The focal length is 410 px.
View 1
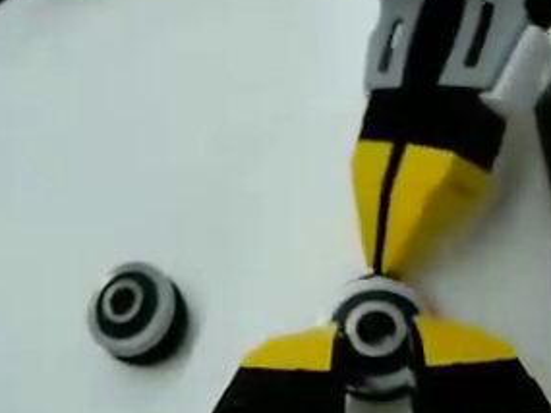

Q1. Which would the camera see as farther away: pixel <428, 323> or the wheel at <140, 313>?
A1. The wheel at <140, 313>.

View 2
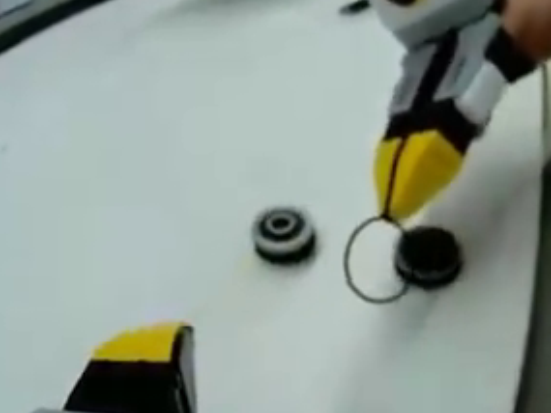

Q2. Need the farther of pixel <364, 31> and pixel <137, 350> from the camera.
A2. Pixel <364, 31>.

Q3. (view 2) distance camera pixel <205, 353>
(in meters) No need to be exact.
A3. 0.23 metres.

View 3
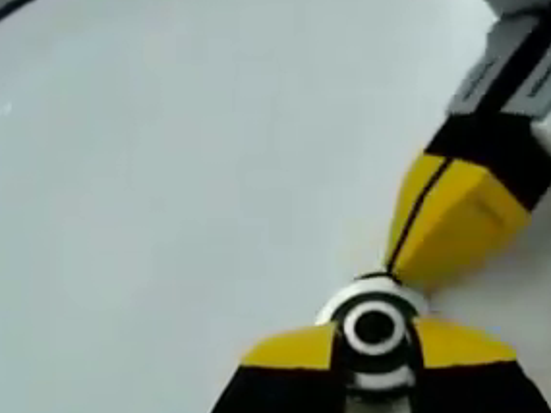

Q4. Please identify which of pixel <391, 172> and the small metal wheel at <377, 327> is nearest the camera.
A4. The small metal wheel at <377, 327>.

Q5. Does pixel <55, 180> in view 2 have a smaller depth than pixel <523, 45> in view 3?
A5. No.

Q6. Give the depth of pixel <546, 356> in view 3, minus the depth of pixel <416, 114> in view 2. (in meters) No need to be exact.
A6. -0.11 metres.

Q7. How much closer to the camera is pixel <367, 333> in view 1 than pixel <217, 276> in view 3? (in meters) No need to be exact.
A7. 0.05 metres.

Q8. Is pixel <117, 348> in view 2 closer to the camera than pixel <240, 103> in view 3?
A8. Yes.

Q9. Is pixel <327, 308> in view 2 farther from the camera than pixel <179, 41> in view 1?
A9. No.

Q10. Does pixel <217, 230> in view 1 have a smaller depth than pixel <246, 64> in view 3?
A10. Yes.

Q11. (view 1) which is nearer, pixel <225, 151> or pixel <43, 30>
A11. Pixel <225, 151>.

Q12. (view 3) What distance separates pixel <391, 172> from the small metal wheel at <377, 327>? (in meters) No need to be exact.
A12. 0.09 metres.

